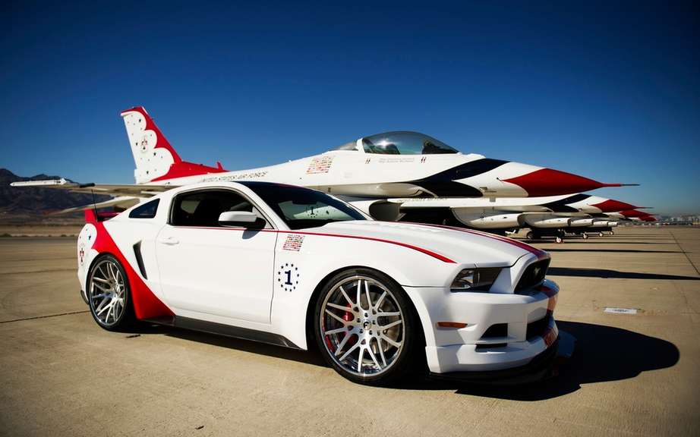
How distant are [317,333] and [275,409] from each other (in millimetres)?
600

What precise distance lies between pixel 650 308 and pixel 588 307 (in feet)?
2.30

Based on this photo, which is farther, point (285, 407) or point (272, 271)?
point (272, 271)

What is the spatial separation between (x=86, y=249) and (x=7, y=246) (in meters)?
16.7

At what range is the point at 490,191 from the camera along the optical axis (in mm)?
9242

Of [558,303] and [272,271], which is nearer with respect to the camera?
[272,271]

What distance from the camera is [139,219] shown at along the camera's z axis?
156 inches

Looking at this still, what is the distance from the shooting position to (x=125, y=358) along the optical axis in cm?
313

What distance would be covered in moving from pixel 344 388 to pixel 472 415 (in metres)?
0.78

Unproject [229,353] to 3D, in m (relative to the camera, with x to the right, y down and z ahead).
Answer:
(-0.95, 1.07, 3.26)

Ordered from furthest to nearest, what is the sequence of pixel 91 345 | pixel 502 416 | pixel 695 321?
pixel 695 321, pixel 91 345, pixel 502 416

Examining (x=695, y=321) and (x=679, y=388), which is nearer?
(x=679, y=388)

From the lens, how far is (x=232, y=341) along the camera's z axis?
362 cm

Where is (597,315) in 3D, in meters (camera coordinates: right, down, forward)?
(2.74, 1.07, 4.55)

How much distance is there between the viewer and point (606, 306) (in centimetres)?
504

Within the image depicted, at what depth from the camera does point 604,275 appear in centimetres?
806

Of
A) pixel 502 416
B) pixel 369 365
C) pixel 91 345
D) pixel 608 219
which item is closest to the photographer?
pixel 502 416

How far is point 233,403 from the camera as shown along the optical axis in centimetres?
233

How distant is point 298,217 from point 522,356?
6.19 ft

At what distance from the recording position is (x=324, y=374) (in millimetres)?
2797

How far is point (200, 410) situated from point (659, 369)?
299cm

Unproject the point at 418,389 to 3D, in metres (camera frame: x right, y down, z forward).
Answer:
(0.42, 1.05, 2.52)

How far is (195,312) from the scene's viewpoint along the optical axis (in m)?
3.35
